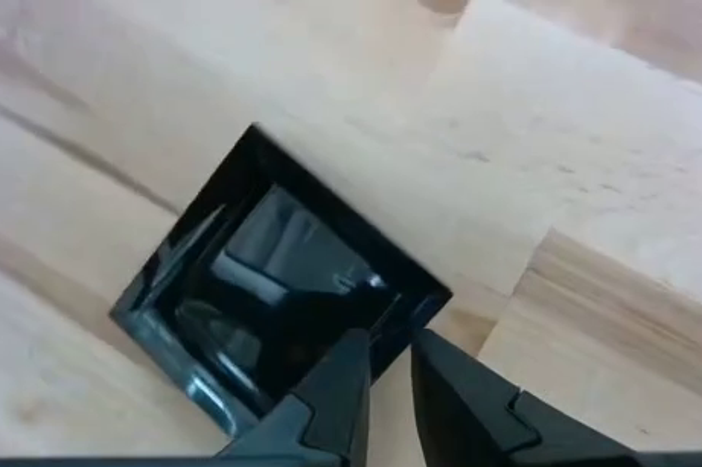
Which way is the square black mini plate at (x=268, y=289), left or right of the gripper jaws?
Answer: left
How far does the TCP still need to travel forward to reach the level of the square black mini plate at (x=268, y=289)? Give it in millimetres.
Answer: 28
